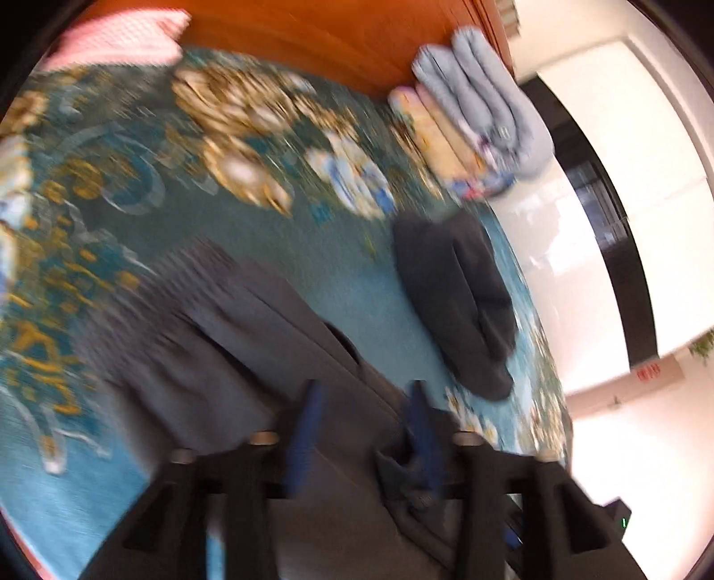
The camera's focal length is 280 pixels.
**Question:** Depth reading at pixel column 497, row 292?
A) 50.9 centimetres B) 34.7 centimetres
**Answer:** B

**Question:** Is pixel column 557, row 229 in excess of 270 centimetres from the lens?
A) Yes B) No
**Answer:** B

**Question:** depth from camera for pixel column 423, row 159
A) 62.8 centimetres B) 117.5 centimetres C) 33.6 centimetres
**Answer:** A

